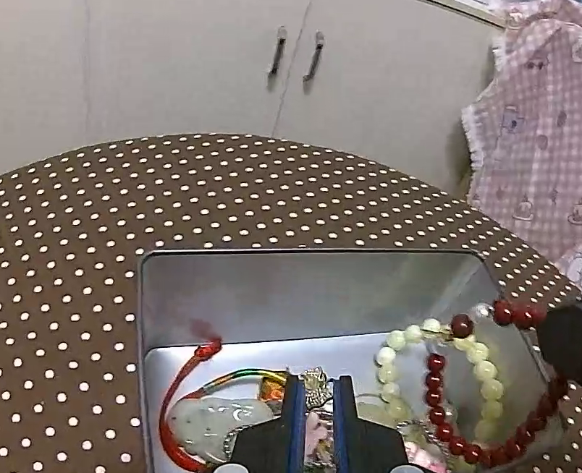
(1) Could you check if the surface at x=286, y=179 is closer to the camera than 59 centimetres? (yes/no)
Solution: Yes.
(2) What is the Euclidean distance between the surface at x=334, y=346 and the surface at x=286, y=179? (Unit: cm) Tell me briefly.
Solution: Straight line: 12.7 centimetres.
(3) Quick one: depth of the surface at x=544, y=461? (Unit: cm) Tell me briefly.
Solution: The depth is 18.6 centimetres.
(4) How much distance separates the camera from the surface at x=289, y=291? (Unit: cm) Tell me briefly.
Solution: Around 17.3 centimetres.
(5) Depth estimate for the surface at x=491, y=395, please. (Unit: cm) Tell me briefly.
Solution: That's 16.3 centimetres.
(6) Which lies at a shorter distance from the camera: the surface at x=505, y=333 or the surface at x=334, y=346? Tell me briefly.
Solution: Should be the surface at x=505, y=333.
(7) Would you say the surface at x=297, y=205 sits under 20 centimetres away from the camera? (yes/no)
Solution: No.
